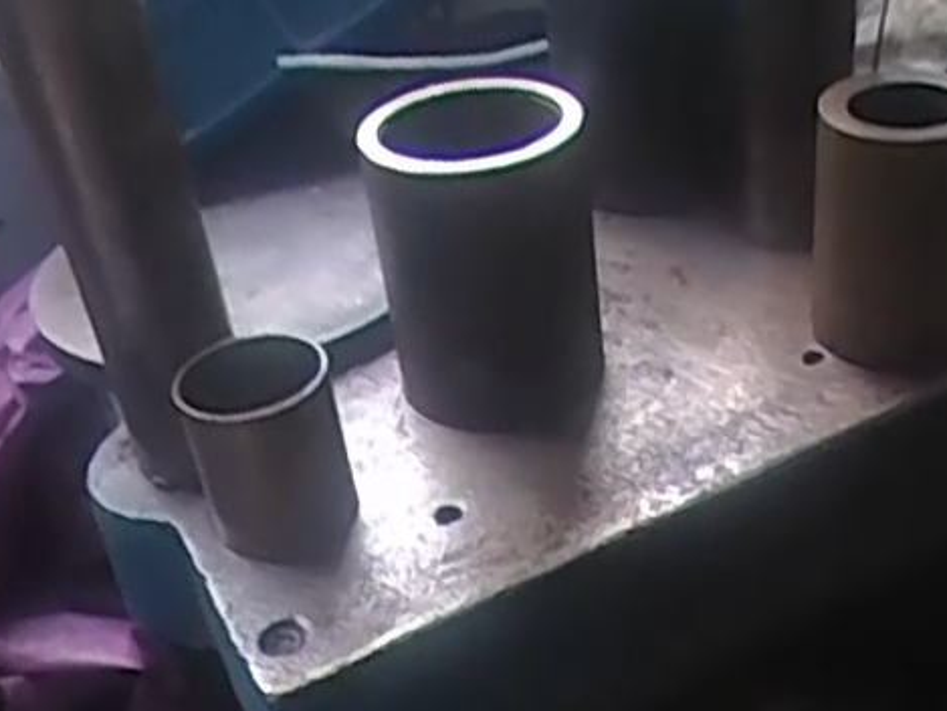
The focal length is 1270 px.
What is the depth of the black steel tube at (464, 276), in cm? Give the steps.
Edges: (466, 77), (496, 434)
Real span ≈ 18.4 cm
Apparent span = √((496 - 466)² + (434 - 77)²) = 358 px
Distance from the camera = focal length · real span / apparent span = 1270 · 18.4 / 358 = 65.3 cm
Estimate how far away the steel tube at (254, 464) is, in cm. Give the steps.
Edges: (244, 336), (292, 567)
Real span ≈ 11.0 cm
Apparent span = √((292 - 244)² + (567 - 336)²) = 236 px
Distance from the camera = focal length · real span / apparent span = 1270 · 11.0 / 236 = 59.2 cm
